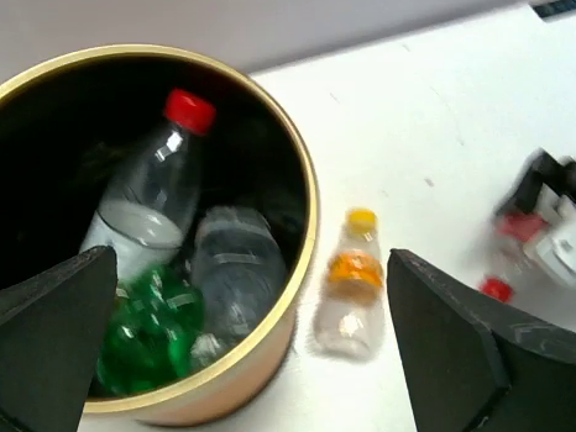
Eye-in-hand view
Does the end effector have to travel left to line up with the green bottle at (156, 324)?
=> yes
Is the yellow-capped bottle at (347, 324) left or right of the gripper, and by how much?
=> Close to 0.088 m to the right.
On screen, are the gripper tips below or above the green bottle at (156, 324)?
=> In the picture, the gripper tips are above the green bottle at (156, 324).
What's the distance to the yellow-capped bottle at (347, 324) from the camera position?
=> 0.497 m.
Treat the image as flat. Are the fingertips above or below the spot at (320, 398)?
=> In the image, the fingertips are above the spot at (320, 398).
